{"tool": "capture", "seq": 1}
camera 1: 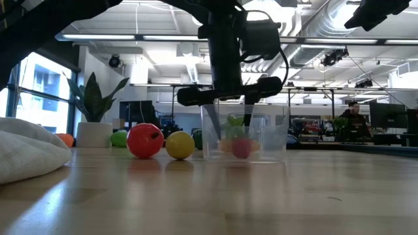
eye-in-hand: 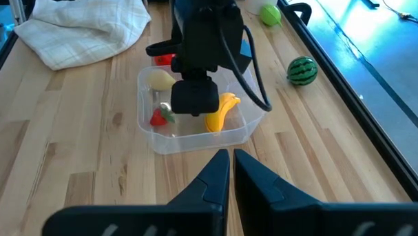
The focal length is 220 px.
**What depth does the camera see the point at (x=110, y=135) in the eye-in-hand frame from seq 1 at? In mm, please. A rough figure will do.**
roughly 401 millimetres

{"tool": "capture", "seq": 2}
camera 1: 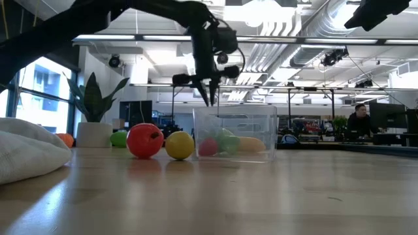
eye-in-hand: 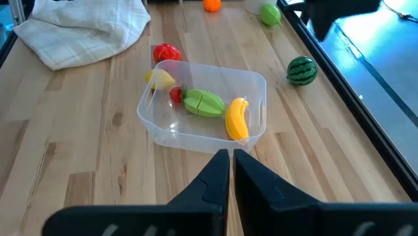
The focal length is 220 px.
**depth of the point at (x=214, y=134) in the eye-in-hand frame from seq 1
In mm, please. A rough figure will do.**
roughly 361 millimetres

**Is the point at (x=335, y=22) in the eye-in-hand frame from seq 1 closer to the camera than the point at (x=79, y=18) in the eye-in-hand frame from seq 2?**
no

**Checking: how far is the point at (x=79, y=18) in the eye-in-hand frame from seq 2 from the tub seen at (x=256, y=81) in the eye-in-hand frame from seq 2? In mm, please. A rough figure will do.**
roughly 469 millimetres

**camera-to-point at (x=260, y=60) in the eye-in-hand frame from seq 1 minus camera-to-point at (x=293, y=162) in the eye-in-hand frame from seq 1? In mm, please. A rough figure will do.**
roughly 165 millimetres

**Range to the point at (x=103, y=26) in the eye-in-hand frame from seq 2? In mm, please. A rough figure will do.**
roughly 540 millimetres

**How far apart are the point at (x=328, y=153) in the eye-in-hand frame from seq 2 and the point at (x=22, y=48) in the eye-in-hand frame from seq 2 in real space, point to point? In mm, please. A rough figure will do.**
roughly 706 millimetres

